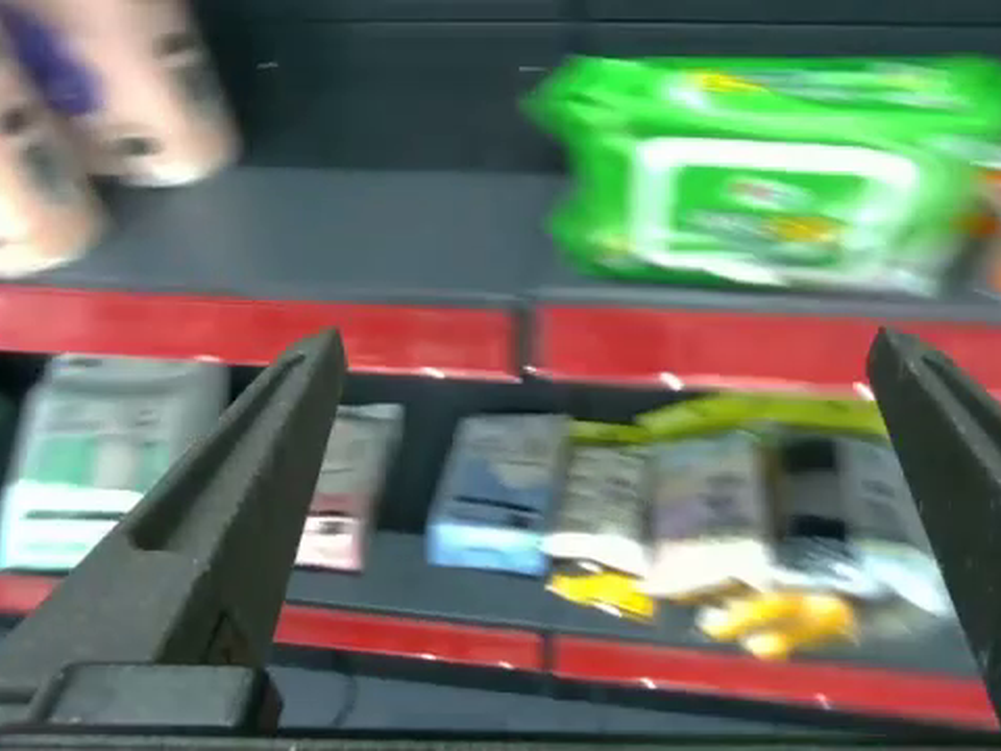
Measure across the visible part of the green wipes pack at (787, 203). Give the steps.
Real size ≈ 10.6 cm
Edge pixels: (787, 60), (788, 285)
Size in the image = √((788 − 787)² + (285 − 60)²) = 225 px
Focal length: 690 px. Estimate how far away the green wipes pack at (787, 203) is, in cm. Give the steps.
Depth = focal length × real size / size in the image = 690 × 10.6 / 225 = 32.5 cm
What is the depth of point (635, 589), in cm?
66.5
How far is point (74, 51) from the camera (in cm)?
40.9
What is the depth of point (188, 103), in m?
0.46
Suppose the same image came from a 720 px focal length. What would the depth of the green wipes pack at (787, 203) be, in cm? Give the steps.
Depth = focal length × real size / size in the image = 720 × 10.6 / 225 = 33.9 cm
